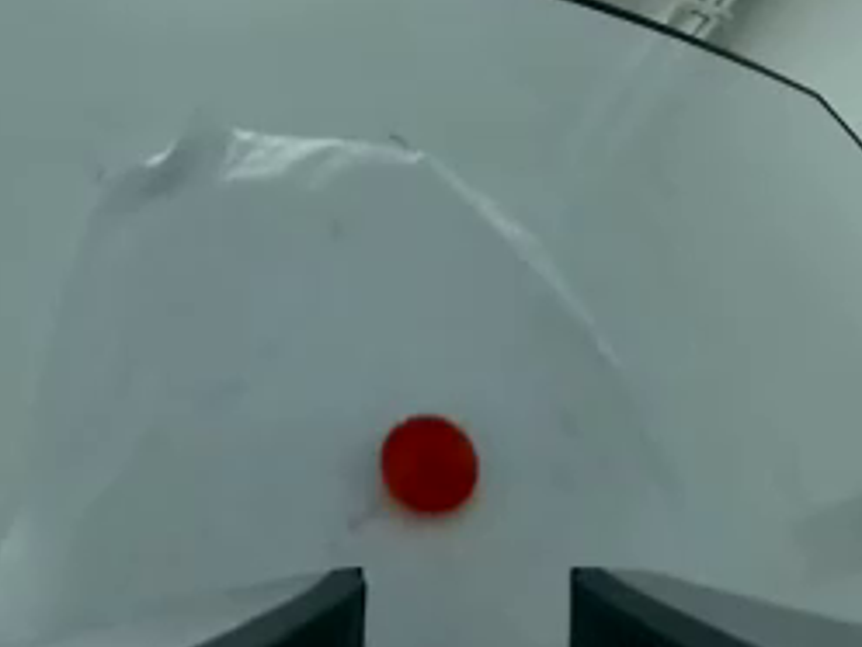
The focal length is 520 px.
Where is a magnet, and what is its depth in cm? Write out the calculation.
Pixel: (429, 467)
Edges: (429, 415), (429, 516)
Apparent span = 516 - 415 = 101 px
Real span ≈ 2.9 cm
Distance from the camera = focal length × real span / apparent span = 520 × 2.9 / 101 = 14.9 cm
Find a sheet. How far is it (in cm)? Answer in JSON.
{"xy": [269, 370], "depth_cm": 15.1}
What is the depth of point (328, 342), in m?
0.16
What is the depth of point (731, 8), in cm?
196.0
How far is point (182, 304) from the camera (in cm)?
15.1
